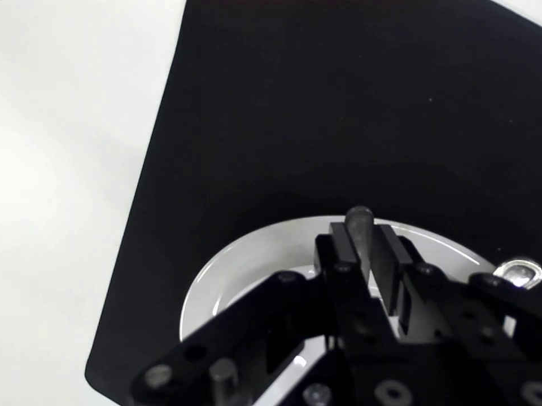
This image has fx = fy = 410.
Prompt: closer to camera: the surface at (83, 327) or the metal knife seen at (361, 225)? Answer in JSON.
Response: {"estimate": "metal knife seen at (361, 225)"}

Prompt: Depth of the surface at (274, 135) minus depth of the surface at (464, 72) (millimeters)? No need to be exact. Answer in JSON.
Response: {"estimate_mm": 45}

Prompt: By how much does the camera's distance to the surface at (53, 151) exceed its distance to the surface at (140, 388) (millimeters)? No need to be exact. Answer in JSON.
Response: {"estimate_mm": 222}

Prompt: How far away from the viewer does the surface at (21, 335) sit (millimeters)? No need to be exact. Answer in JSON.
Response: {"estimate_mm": 412}

